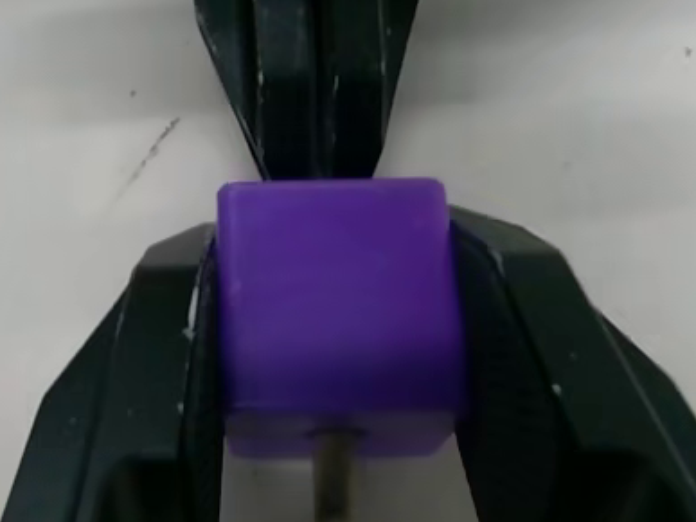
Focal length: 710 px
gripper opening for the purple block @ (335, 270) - 26 millimeters
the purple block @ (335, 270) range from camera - 81 millimeters
